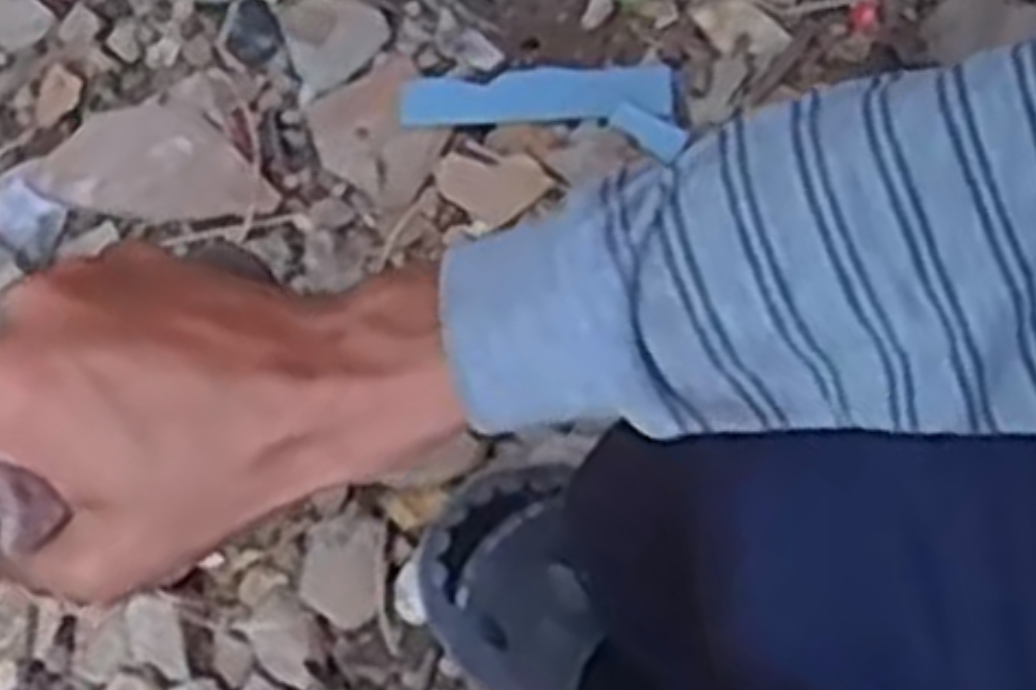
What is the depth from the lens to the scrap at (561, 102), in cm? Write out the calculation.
Opposite edges: (398, 113), (681, 113)
Real size parallel to the image plane ≈ 20.5 cm
Size in the image = 681 - 398 = 283 px
Focal length ≈ 1620 px
Depth = focal length · real size / size in the image = 1620 · 20.5 / 283 = 117.3 cm
